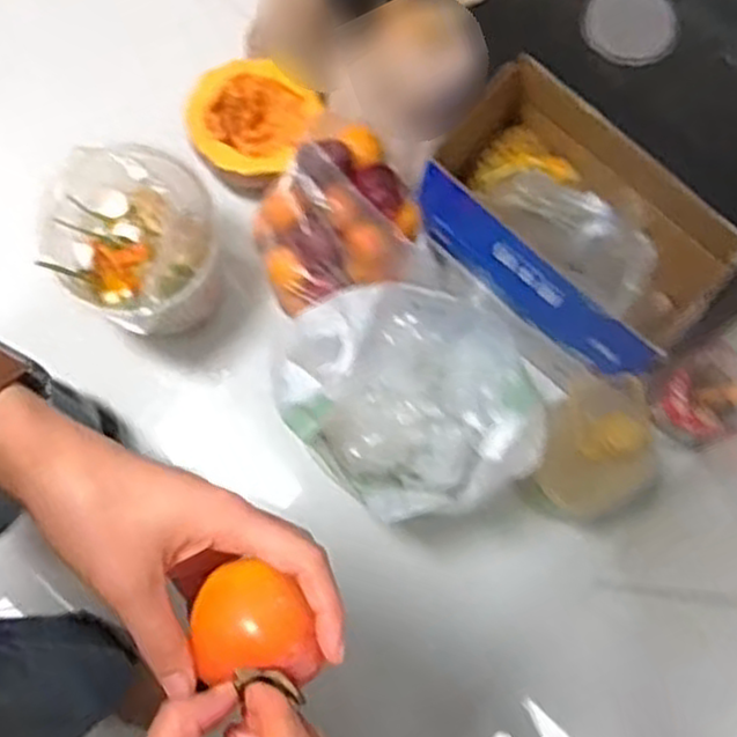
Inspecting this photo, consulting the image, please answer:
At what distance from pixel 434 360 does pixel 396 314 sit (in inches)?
3.44

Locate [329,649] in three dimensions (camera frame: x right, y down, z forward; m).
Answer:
(-0.017, 0.123, 0.369)

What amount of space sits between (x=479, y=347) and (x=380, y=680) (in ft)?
1.860

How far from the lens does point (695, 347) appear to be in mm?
1201

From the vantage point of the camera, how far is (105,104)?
2.180 m

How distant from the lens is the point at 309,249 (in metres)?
1.276

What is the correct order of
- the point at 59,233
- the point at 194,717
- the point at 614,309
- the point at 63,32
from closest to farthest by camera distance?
the point at 194,717 → the point at 614,309 → the point at 59,233 → the point at 63,32

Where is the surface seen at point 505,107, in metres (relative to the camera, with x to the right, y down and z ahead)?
(0.189, -0.360, 1.200)

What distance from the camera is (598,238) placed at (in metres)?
1.104

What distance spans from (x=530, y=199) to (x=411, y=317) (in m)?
0.213

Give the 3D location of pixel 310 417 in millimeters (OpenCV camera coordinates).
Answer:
(-69, 59, 1029)

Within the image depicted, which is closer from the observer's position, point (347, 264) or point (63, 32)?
point (347, 264)

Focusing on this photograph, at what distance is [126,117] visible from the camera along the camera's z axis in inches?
85.65

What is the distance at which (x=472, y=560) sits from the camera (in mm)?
1411

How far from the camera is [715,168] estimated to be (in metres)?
1.209

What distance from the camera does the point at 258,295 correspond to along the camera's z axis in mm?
1493

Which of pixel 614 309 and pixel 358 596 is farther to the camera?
pixel 358 596

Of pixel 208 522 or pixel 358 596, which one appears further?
pixel 358 596

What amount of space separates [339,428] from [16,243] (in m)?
1.466

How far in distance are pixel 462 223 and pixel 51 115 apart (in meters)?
1.404

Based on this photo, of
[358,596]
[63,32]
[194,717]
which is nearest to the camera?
[194,717]

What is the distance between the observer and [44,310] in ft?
7.474

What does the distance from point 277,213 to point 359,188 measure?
0.152 meters
